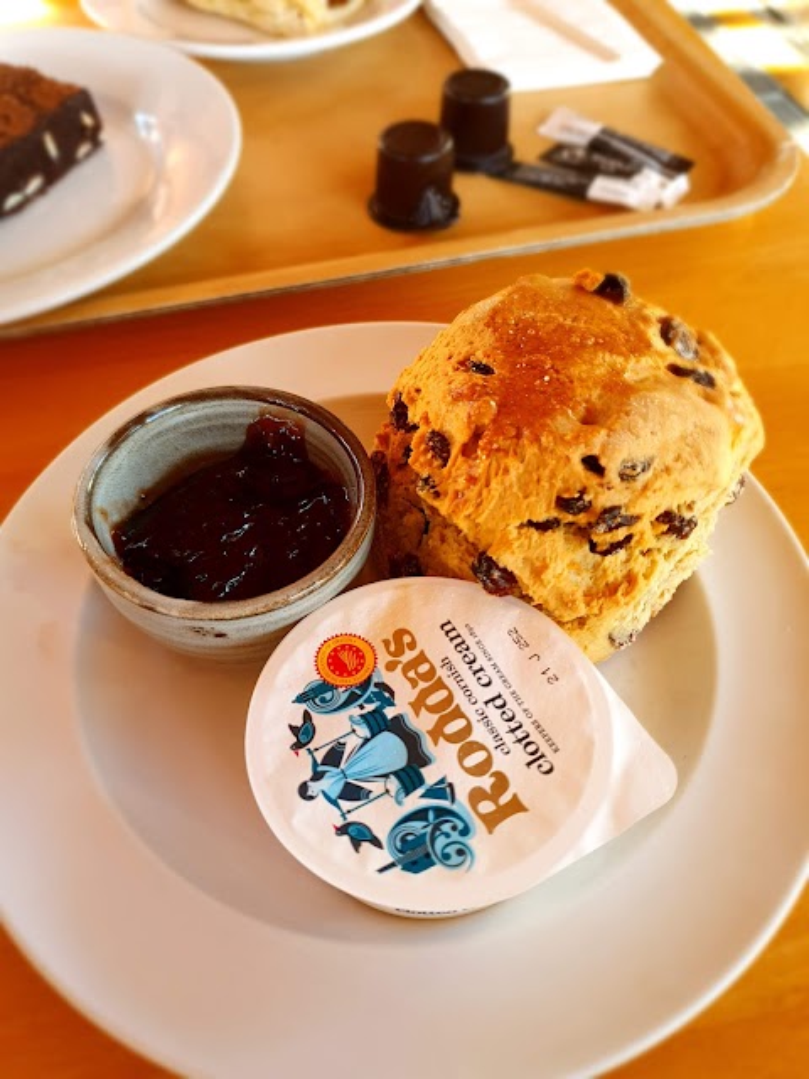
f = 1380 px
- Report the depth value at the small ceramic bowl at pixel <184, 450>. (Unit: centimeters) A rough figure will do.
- ~29 cm.
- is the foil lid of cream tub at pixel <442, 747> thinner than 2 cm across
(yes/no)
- No.
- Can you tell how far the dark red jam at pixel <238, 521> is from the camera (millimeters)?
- ~279 mm.
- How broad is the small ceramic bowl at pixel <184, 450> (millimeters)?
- ~59 mm.
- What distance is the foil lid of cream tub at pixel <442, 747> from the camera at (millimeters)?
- ~249 mm.
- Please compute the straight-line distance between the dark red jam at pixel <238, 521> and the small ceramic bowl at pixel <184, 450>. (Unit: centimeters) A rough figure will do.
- ~2 cm.
